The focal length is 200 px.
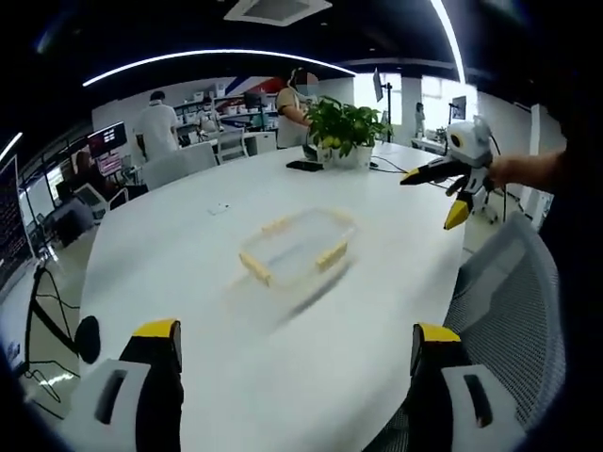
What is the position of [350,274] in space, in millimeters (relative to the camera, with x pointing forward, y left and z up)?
(320, -86, -69)

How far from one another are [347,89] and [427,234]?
6.611 metres

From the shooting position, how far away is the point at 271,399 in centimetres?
16.0

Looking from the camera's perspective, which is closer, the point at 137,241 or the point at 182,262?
the point at 182,262

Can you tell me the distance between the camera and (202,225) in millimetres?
477

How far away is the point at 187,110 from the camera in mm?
4242

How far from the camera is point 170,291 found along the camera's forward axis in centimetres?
29.0

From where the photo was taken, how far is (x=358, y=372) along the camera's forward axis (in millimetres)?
183

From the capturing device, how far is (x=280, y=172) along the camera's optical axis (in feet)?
2.662

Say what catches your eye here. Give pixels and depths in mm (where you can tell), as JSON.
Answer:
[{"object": "clear container", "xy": [299, 247]}, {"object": "yellow latches", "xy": [331, 254], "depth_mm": 262}]

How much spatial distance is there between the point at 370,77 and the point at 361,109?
5803mm

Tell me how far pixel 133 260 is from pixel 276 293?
1.237ft

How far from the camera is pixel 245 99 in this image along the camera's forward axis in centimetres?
369.6

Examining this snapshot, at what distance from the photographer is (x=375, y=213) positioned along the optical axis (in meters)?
0.493

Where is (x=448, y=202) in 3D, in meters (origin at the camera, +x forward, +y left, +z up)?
(0.550, -0.526, 0.105)

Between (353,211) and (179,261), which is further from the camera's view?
(353,211)

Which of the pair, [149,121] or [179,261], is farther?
[149,121]

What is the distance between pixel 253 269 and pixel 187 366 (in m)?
0.165
